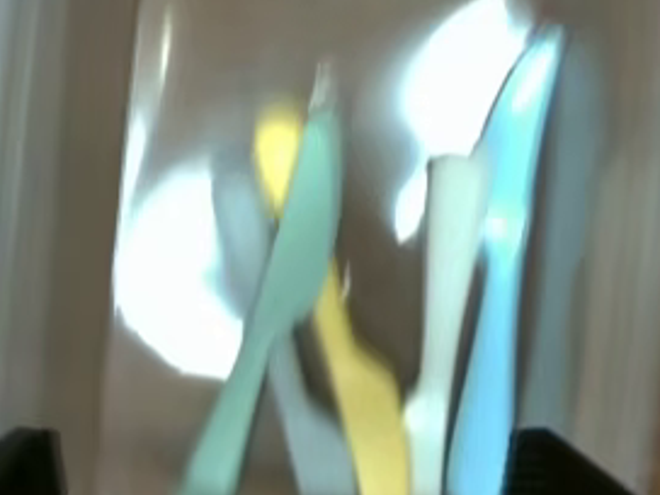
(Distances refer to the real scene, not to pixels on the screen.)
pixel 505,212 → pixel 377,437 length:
96 mm
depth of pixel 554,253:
301 mm
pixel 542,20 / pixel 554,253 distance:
87 mm
